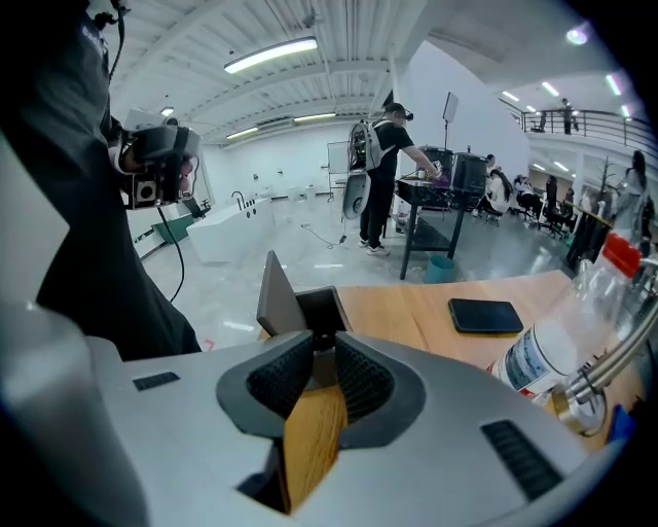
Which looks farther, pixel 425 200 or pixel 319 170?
pixel 319 170

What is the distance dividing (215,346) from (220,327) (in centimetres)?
18.9

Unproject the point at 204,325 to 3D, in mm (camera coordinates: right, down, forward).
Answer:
(-1163, 628, 1186)

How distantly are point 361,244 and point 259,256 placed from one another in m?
1.461

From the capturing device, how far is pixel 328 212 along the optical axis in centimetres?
360.0

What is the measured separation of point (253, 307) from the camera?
1.374 meters

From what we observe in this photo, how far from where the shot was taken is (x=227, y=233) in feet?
6.439

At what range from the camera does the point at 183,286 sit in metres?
1.698

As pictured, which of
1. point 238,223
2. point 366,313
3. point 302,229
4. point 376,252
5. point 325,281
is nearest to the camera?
point 366,313

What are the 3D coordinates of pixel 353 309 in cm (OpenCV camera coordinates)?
(4.8, 9.0, 27.2)

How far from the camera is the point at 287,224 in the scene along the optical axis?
3.167m

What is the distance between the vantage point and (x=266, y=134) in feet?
13.625

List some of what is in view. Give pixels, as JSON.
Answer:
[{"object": "black pen holder", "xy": [320, 308]}, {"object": "black phone", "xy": [485, 316]}, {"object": "red cap", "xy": [621, 254]}]

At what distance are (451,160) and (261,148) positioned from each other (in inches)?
217.39

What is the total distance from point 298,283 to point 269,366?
1.591 metres

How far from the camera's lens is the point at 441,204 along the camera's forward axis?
99.6 cm

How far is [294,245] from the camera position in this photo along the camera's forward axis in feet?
7.720

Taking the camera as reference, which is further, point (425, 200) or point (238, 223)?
point (238, 223)
